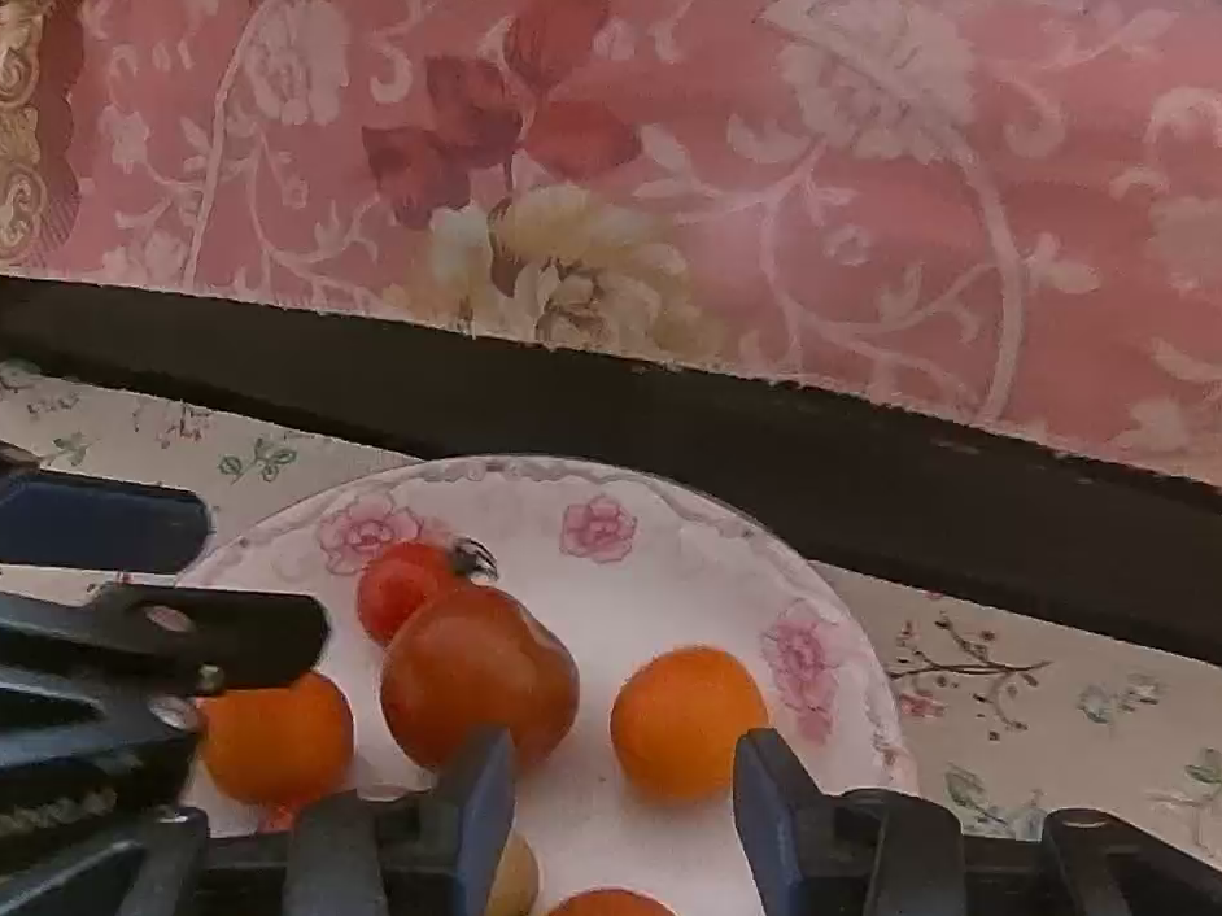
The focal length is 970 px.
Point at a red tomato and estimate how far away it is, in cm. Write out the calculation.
Pixel: (405, 575)
Edges: (356, 614), (469, 542)
Span in pixels = sqrt((469 - 356)^2 + (614 - 542)^2) = 134 px
Actual span ≈ 3.4 cm
Depth = focal length * actual span / span in pixels = 970 * 3.4 / 134 = 24.6 cm
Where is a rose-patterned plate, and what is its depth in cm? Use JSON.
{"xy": [628, 563], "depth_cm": 24.6}
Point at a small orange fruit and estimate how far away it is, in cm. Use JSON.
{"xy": [275, 745], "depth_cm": 19.5}
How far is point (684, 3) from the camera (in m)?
0.21
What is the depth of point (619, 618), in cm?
24.1
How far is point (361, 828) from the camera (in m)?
0.09
